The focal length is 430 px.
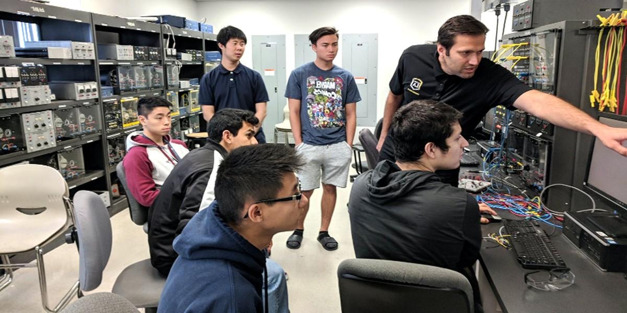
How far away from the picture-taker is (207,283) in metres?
1.01

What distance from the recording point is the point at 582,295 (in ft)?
4.38

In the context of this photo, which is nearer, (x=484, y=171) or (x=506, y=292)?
(x=506, y=292)

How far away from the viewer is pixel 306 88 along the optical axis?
3.26m

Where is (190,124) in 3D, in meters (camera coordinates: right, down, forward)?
(-1.74, -0.45, 6.13)

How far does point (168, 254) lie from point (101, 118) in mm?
2805

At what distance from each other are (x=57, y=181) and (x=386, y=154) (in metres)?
2.00

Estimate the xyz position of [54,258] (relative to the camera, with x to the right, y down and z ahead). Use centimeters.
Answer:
(-197, 78, 328)

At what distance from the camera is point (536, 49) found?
237 centimetres

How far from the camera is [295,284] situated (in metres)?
2.86

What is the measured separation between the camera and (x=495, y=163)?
3000 mm

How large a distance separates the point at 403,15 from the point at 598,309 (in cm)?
672

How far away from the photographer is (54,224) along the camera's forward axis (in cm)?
264

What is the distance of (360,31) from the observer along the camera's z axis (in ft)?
24.4

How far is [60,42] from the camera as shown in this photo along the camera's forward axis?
3.62m

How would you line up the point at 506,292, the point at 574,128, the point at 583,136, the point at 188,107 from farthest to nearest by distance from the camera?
the point at 188,107 → the point at 583,136 → the point at 574,128 → the point at 506,292

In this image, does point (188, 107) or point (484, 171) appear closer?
point (484, 171)

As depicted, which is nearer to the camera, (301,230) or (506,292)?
(506,292)

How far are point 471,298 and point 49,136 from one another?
351 centimetres

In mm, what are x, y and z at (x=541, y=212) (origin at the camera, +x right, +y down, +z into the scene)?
(1096, 268, 2078)

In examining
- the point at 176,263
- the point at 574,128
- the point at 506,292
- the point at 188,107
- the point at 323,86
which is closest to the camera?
the point at 176,263

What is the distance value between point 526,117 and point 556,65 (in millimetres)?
456

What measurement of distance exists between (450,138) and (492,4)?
3.46 m
